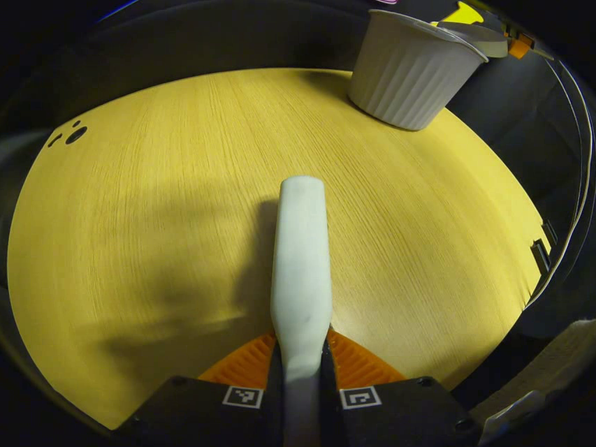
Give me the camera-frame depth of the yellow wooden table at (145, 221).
around 17.4 cm
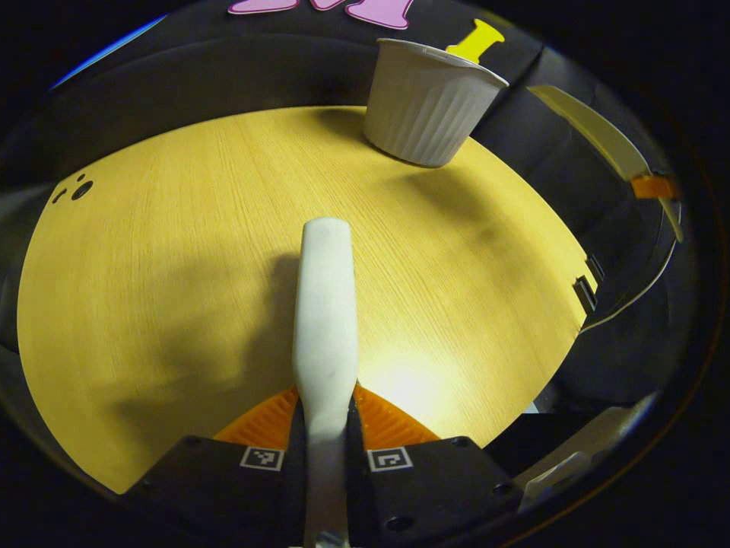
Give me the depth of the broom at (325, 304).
around 12.1 cm
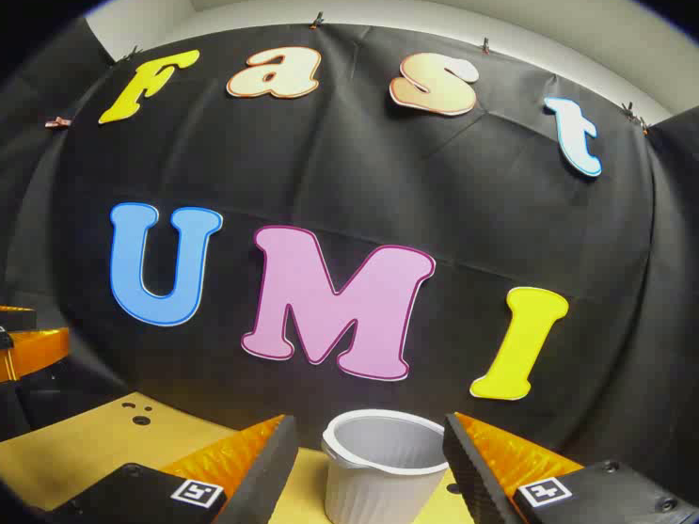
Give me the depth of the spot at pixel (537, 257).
around 54.3 cm
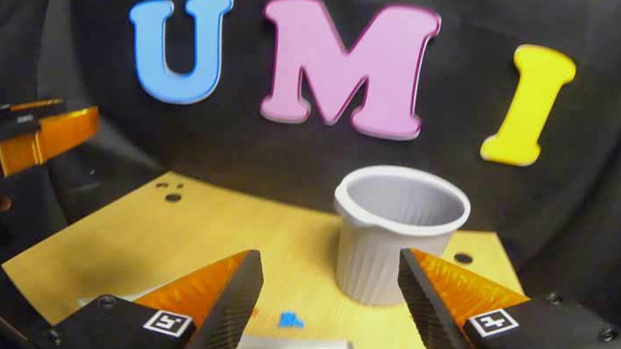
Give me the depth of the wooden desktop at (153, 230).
around 62.1 cm
